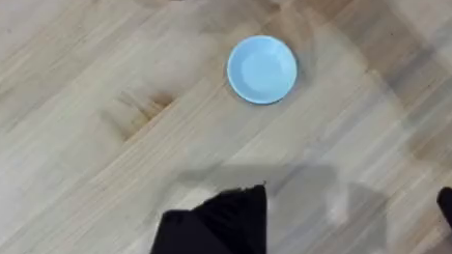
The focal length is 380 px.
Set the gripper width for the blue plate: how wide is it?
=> Measured across, the blue plate comes to 7.9 centimetres.
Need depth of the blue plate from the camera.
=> Seen from the camera, the blue plate lies at a depth of 43.5 centimetres.
